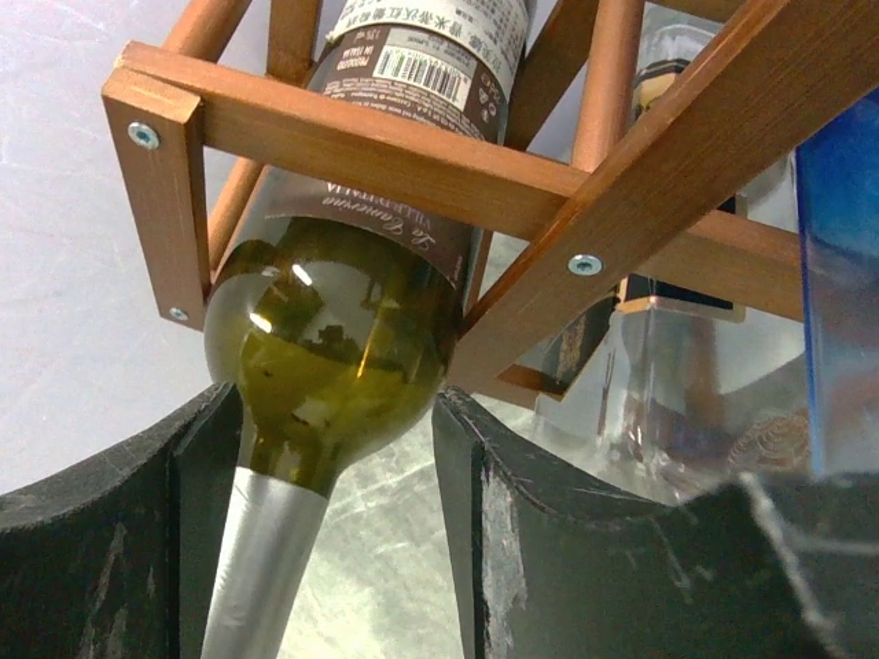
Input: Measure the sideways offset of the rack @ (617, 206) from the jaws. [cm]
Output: 5.5 to the right
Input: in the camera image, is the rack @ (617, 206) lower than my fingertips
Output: no
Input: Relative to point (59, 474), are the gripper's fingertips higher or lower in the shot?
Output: higher
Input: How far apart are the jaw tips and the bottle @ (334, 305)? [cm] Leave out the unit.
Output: 2.4
